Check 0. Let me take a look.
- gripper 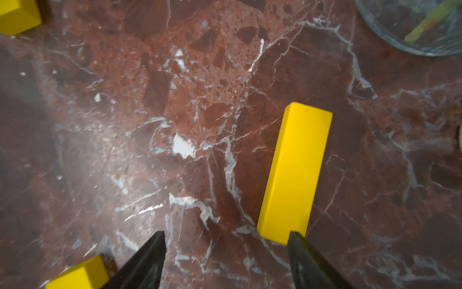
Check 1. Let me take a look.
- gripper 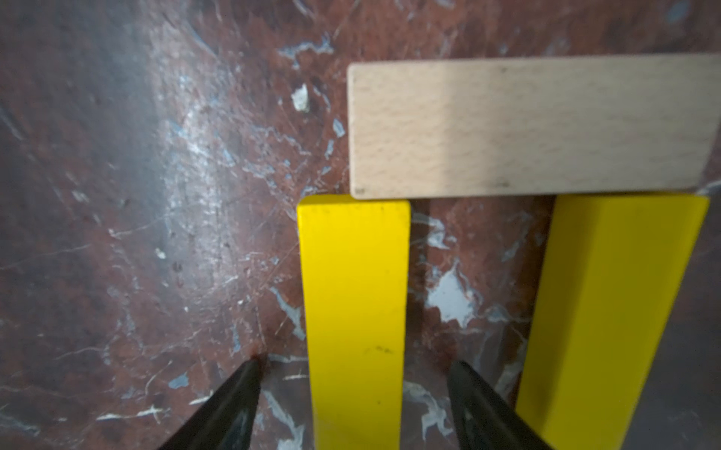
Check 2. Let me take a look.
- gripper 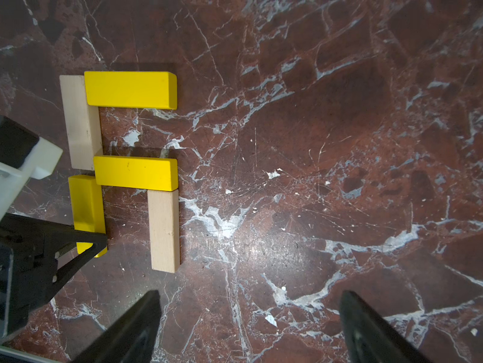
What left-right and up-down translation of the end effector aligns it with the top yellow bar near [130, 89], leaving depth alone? Left 0.116 m / up 0.075 m.
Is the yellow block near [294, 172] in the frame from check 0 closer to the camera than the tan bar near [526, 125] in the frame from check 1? Nope.
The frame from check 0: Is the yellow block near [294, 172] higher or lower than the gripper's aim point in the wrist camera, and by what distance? Up 0.022 m.
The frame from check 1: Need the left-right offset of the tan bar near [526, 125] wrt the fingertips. Right 0.040 m.
